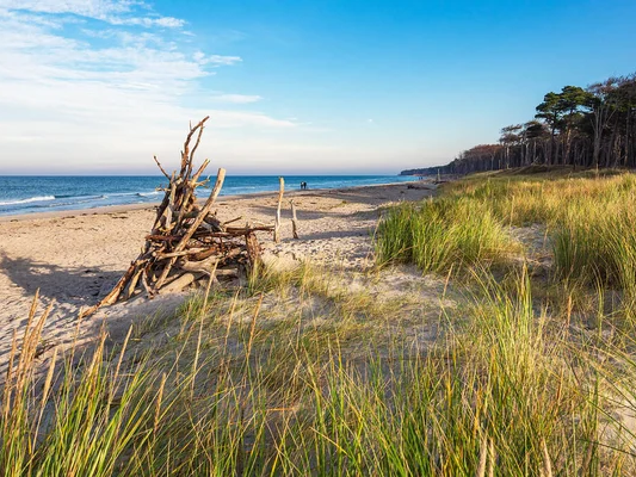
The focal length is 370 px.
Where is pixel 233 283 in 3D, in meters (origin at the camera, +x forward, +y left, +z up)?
(4.95, 1.11, -0.59)

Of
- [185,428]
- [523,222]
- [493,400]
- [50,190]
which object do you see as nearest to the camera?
[493,400]

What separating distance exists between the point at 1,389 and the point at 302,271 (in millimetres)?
2872

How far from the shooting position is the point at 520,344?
1.83 m

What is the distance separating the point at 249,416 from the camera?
1.95 m

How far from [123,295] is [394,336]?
4051 mm

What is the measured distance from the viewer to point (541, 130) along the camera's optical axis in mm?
52096

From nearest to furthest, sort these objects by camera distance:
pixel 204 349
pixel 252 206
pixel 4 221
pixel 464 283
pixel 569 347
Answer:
pixel 569 347
pixel 204 349
pixel 464 283
pixel 4 221
pixel 252 206

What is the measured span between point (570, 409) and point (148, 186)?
7412 centimetres

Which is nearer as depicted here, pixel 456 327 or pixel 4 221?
pixel 456 327

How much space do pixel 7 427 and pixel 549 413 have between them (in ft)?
6.78

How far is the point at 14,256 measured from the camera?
9.33 meters

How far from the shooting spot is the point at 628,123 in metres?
35.4

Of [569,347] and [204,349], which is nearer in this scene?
[569,347]

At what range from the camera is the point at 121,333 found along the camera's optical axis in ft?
12.3

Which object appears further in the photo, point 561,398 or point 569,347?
point 569,347

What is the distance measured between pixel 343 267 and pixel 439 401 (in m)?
3.47

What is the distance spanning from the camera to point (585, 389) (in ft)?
5.62

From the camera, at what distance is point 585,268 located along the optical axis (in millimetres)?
3696

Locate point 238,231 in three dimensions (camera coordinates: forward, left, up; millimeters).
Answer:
(5232, 1112, 91)

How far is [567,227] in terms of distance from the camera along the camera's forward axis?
4482 millimetres

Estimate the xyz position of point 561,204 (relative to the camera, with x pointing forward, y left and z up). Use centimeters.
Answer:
(737, -488, 68)

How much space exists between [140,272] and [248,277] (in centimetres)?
153
